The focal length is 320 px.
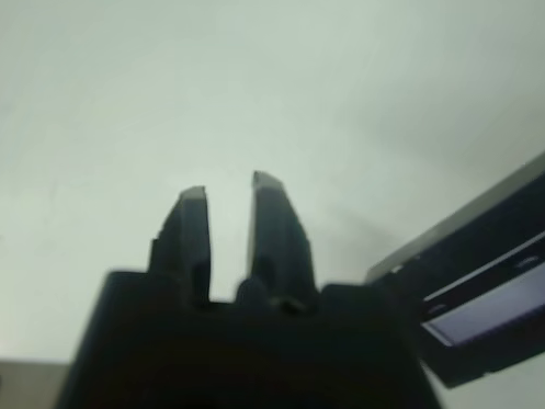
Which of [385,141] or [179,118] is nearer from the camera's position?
[385,141]

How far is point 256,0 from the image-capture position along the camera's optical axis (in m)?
0.164

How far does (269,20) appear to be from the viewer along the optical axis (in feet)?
0.534

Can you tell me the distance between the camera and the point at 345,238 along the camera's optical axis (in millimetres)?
164

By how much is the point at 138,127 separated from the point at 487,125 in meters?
0.186

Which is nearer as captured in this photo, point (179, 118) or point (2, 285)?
point (179, 118)

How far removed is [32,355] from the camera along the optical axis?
0.346 metres

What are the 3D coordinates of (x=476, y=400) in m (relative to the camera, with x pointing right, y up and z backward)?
(0.089, -0.087, -0.151)

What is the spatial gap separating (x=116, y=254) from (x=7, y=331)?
0.912ft

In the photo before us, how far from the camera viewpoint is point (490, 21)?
131mm

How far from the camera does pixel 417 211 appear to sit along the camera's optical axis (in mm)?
150

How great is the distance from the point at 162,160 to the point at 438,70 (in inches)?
5.99

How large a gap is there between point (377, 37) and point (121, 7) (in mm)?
158

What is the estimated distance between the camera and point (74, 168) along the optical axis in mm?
246

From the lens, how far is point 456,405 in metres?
0.155

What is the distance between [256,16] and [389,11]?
0.062m

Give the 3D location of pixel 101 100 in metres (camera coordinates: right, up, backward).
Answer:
(-0.121, 0.075, -0.219)

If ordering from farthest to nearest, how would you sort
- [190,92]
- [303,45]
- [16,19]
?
[16,19] > [190,92] > [303,45]

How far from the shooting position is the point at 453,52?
5.37 inches

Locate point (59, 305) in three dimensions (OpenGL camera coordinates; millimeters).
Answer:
(-212, -101, -295)

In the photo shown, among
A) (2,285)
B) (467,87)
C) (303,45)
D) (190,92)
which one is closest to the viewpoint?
(467,87)

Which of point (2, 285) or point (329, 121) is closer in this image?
point (329, 121)

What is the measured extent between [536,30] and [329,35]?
74 mm
